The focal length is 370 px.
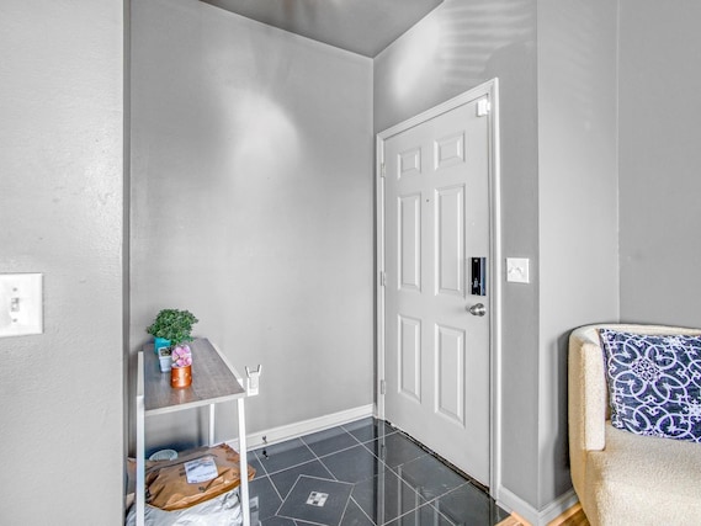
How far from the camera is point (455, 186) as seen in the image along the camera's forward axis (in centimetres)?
208

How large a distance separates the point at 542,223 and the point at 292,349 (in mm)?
1699

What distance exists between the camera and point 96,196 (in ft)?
2.66

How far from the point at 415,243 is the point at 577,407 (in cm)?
124

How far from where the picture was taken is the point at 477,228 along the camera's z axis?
1.95 m

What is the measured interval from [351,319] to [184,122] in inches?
66.0

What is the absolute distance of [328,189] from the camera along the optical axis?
8.59 feet

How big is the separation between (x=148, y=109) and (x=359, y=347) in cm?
203

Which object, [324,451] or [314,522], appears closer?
[314,522]

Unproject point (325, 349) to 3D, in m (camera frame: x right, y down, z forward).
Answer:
(-0.17, 0.61, 2.61)

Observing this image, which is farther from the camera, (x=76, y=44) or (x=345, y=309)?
(x=345, y=309)

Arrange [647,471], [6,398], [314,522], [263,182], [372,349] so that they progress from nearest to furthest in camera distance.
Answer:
[6,398] → [647,471] → [314,522] → [263,182] → [372,349]

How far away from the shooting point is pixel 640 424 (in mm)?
1512

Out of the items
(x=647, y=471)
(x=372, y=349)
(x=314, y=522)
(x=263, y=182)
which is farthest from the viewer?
(x=372, y=349)

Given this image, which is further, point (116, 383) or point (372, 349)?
point (372, 349)

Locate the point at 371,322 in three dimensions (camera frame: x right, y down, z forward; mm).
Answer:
(161, 453, 2814)

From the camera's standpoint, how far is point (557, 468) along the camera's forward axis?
66.9 inches

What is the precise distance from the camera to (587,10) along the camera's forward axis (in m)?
1.85

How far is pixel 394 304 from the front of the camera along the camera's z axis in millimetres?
2599

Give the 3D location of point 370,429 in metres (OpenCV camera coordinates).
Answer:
(0.14, 1.16, 2.57)

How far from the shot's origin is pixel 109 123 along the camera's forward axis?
2.69 feet

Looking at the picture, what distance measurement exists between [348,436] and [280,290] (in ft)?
3.56

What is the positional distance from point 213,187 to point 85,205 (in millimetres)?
1499
